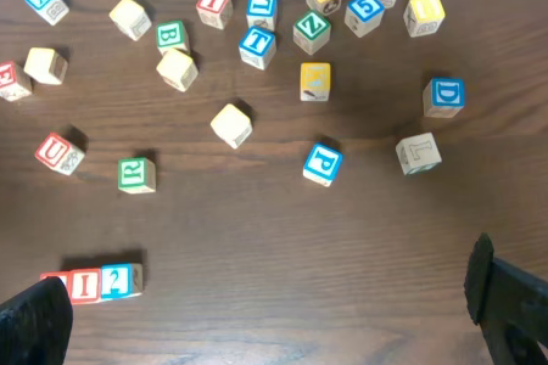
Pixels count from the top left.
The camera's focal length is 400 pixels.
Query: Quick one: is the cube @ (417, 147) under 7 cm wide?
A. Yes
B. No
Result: A
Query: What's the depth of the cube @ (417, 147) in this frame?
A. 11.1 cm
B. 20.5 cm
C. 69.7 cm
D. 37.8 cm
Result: D
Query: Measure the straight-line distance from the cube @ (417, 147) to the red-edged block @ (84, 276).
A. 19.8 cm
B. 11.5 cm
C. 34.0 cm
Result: C
